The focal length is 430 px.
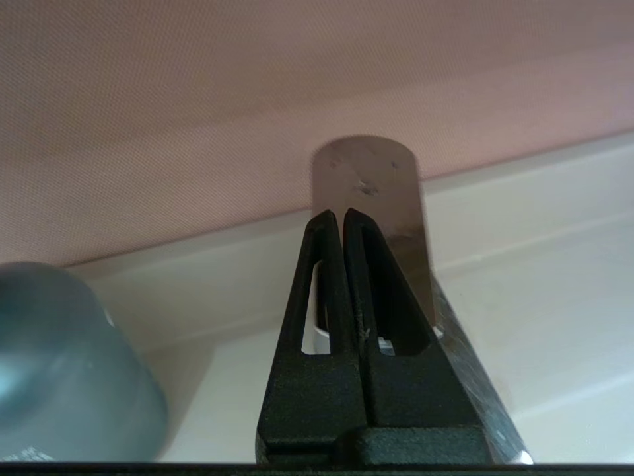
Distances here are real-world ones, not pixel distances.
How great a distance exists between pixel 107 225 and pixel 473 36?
22.3 centimetres

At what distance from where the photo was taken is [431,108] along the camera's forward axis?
0.251 metres

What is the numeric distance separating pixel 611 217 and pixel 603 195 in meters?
0.033

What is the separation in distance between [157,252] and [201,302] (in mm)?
47

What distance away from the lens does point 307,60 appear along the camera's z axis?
208 mm

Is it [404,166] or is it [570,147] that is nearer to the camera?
[404,166]

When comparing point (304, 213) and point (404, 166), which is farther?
point (304, 213)

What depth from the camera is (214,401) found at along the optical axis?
28.2 centimetres

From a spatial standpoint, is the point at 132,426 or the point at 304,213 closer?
the point at 132,426

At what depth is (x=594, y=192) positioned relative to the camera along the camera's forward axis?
1.085 feet

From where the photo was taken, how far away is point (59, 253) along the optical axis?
23.5cm

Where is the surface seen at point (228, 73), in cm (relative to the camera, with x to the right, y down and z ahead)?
(-4.2, -7.7, 19.9)

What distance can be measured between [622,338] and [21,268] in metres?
0.361

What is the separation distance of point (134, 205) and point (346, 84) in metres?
0.131

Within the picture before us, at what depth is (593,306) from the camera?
313 millimetres

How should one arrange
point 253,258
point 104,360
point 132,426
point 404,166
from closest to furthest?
point 404,166, point 104,360, point 132,426, point 253,258

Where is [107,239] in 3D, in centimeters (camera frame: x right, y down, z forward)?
(-12.0, 0.1, 23.8)

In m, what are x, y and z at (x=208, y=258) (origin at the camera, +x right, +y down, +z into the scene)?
(-0.067, 0.013, 0.259)

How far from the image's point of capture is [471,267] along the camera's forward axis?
0.336m

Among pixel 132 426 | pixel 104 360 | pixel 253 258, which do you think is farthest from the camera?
pixel 253 258

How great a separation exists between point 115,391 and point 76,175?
10.6cm

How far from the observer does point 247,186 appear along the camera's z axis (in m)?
0.245

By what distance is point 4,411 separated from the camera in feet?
0.494
